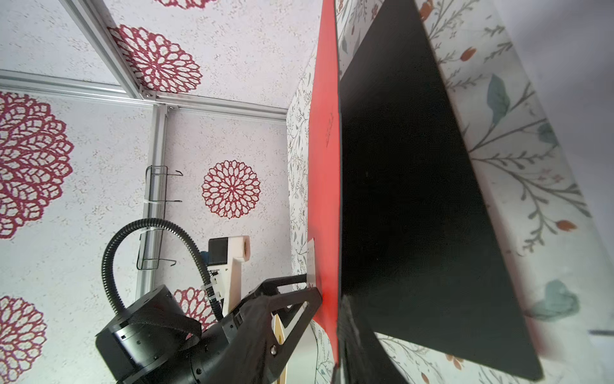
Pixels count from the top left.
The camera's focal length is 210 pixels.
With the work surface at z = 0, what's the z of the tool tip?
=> 12.0 centimetres
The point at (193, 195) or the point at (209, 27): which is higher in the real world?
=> the point at (193, 195)
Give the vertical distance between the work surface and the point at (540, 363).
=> 0.0 centimetres
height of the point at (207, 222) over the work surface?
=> 19.1 centimetres
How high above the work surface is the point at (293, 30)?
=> 2.0 centimetres
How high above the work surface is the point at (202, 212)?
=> 20.4 centimetres
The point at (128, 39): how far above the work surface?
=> 34.4 centimetres
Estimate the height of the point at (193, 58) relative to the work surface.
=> 22.4 centimetres
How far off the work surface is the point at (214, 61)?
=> 17.7 centimetres
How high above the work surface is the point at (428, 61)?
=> 0.0 centimetres
